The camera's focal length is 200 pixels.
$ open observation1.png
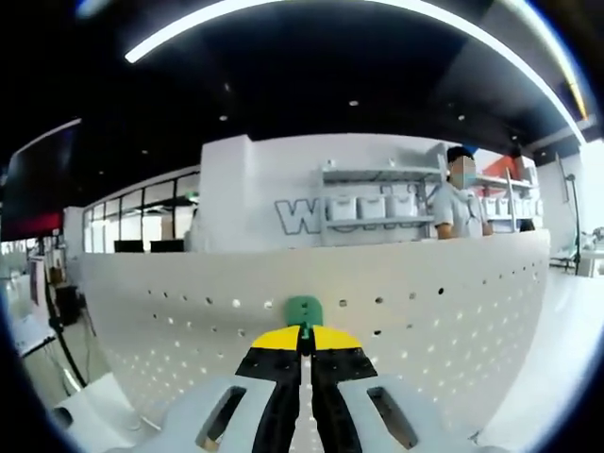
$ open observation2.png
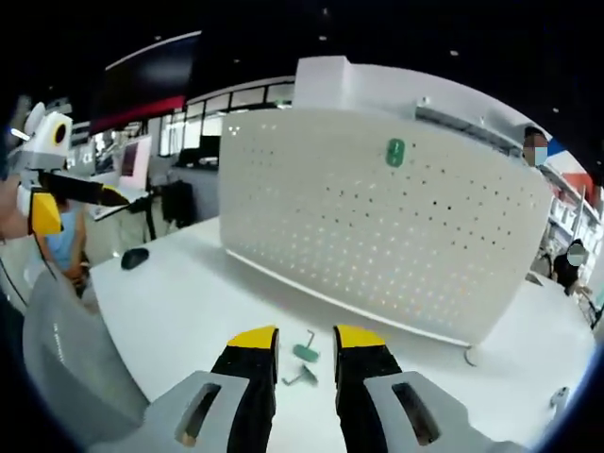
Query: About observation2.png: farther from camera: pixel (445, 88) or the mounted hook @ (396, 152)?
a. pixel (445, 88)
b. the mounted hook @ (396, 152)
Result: a. pixel (445, 88)
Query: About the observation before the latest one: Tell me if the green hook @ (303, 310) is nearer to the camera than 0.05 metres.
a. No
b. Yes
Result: a. No
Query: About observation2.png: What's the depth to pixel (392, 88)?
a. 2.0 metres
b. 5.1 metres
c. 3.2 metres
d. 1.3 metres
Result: a. 2.0 metres
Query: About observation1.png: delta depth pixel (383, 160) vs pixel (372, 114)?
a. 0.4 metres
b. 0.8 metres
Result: a. 0.4 metres
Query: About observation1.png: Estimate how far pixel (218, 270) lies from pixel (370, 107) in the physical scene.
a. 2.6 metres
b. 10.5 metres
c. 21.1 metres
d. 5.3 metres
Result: a. 2.6 metres
